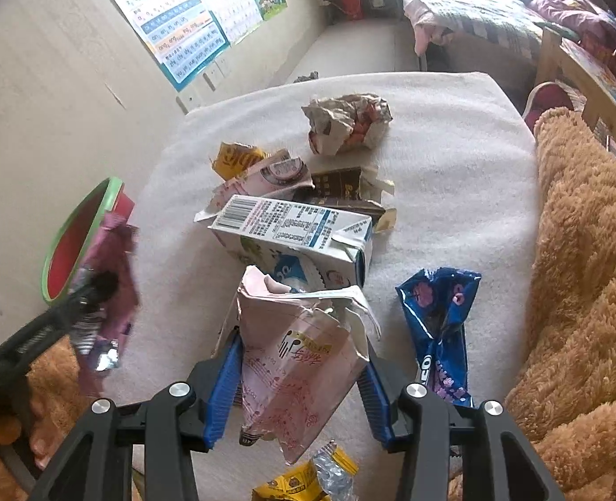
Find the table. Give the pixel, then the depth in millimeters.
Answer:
[451, 172], 227 millimeters

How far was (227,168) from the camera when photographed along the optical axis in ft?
0.849

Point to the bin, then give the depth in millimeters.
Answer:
(88, 203), 388 millimeters

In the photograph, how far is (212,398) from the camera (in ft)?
0.228

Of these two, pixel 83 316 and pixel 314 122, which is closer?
pixel 83 316

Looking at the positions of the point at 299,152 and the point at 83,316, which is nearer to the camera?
the point at 83,316

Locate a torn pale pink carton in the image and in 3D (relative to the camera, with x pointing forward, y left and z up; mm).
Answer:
(291,371), at (94, 6, -45)

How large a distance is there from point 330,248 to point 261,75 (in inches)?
50.65

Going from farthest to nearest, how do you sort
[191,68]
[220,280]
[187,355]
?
[191,68] > [220,280] > [187,355]

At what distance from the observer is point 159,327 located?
22.8cm

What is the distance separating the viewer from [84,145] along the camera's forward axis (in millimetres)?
456

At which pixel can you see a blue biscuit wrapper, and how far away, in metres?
(442, 327), 0.147 metres

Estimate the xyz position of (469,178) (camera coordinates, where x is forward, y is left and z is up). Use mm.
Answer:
(219, -152, 70)

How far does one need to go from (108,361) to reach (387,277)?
223mm

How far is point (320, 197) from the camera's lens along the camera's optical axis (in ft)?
0.739

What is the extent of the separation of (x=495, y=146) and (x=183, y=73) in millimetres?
901

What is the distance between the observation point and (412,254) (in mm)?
200

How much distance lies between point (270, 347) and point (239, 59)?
122.9 cm

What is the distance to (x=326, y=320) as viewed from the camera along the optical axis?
0.094 meters

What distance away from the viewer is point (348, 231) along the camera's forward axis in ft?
0.545

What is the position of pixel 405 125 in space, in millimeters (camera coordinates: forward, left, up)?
(271, -110, 142)

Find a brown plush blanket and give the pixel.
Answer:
[584, 283]

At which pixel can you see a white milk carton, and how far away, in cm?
(296,234), 17.2 cm
